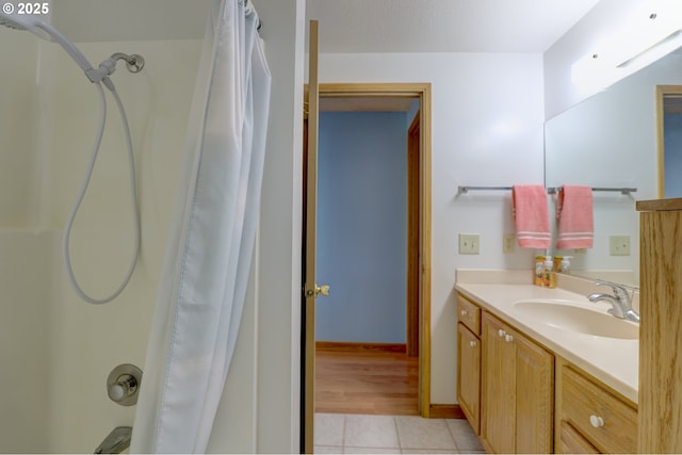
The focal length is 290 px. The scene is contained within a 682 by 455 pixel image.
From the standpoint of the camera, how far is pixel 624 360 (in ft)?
2.68

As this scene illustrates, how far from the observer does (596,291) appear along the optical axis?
59.8 inches

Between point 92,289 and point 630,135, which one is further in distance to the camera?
point 630,135

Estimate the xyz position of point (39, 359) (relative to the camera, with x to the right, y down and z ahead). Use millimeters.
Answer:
(-891, 391, 856)

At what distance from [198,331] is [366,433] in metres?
1.54

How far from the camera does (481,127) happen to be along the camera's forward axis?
1963 mm

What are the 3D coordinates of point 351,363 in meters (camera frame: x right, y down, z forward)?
(0.09, 1.25, 2.66)

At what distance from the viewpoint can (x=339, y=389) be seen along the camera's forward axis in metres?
2.22

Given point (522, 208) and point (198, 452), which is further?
point (522, 208)

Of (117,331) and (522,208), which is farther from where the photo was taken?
(522,208)

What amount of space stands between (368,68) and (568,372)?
77.7 inches

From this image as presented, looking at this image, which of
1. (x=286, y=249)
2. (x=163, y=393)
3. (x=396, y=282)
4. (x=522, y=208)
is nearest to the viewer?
(x=163, y=393)

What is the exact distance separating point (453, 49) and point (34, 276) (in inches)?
94.2

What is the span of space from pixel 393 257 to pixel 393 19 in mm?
2004

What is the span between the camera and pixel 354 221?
9.81ft

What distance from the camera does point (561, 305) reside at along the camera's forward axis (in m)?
1.45

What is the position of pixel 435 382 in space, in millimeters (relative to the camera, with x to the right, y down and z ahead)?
(632, 1036, 1940)

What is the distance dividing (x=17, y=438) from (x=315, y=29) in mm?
1601

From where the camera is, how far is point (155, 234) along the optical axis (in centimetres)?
85

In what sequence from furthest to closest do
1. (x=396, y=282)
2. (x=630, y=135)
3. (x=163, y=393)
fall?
1. (x=396, y=282)
2. (x=630, y=135)
3. (x=163, y=393)

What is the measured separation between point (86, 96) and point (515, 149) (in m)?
2.23

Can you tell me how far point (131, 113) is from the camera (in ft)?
2.80

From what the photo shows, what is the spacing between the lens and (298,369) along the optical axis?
1021 mm
